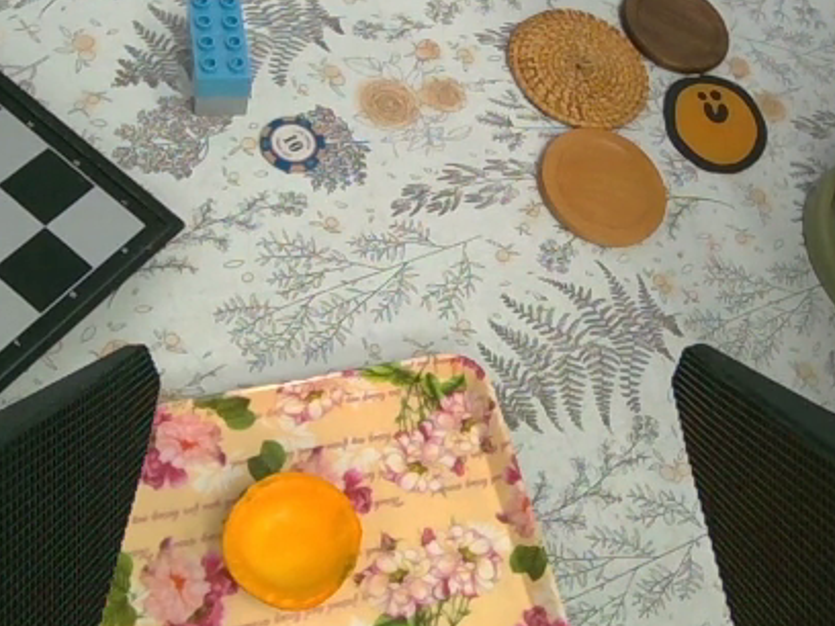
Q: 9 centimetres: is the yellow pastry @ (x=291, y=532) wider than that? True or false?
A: False
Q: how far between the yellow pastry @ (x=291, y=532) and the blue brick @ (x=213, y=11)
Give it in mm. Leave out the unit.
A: 308
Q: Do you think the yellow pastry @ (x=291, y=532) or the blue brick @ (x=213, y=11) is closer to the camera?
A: yellow pastry
